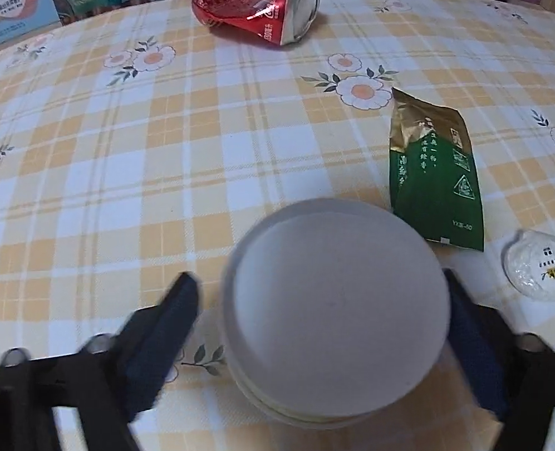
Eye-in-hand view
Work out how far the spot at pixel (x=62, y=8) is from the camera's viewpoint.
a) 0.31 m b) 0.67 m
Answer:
a
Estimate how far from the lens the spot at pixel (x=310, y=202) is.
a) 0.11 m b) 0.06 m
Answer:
a
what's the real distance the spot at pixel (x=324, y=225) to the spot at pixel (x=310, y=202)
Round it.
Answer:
0.01 m.
